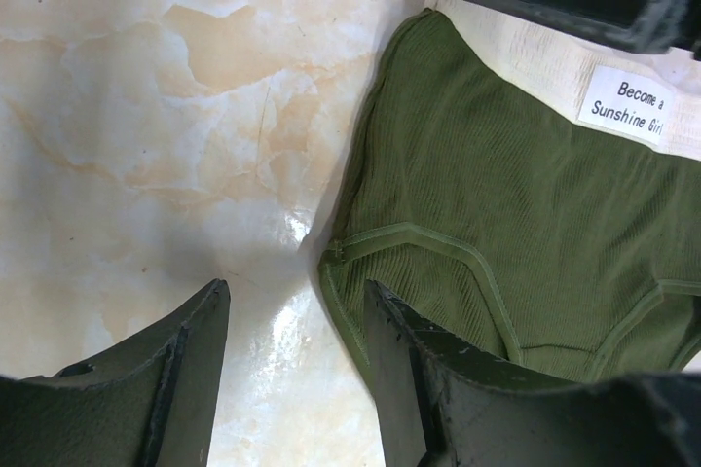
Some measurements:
* **side offset the cream waistband @ (544, 60):** right by 122 millimeters
* **the green cloth @ (516, 218) lateral displacement:** right by 111 millimeters
* **TCP to the green cloth @ (516, 218) along tool axis:** 60 millimeters
* **end effector to the cream waistband @ (544, 60) axial:** 115 millimeters
